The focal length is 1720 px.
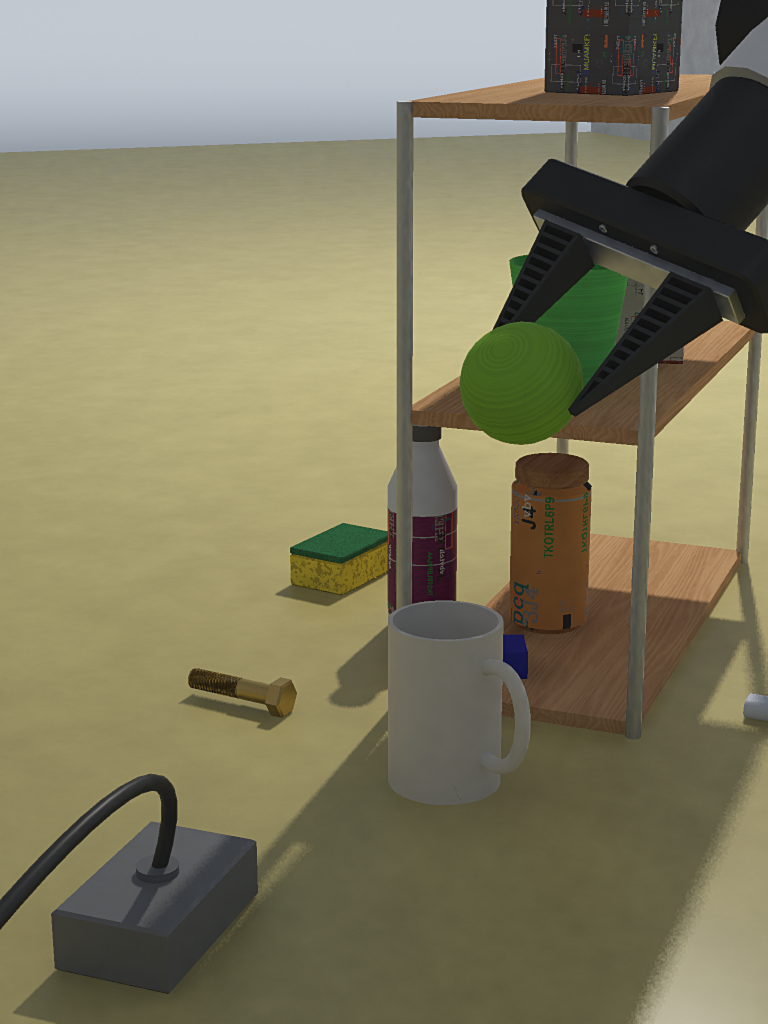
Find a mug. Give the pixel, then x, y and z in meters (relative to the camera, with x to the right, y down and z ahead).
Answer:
(450, 703), at (0.043, 0.123, 1.103)

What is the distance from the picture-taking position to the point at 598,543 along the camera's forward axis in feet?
5.299

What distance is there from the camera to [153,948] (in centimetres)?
90.8

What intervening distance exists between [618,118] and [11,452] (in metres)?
1.055

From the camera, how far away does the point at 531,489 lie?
1.359m

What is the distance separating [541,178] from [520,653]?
19.14 inches

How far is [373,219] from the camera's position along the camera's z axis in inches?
154.14

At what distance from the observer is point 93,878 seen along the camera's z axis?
0.958 m

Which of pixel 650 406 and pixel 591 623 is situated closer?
pixel 650 406

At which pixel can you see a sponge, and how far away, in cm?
[339, 559], 149.9 cm

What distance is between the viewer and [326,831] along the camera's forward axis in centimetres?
109.0

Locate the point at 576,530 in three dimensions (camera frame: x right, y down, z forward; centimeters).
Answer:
(15.2, 1.5, 136.4)

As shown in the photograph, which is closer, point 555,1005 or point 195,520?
point 555,1005

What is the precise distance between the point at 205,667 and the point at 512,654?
244mm

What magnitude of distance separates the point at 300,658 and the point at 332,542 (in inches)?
7.56

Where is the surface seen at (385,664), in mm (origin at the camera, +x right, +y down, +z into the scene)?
(1, 120, 1357)

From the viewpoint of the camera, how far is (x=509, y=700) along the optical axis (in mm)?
1262

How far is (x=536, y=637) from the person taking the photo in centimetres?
138.4

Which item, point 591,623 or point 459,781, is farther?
point 591,623
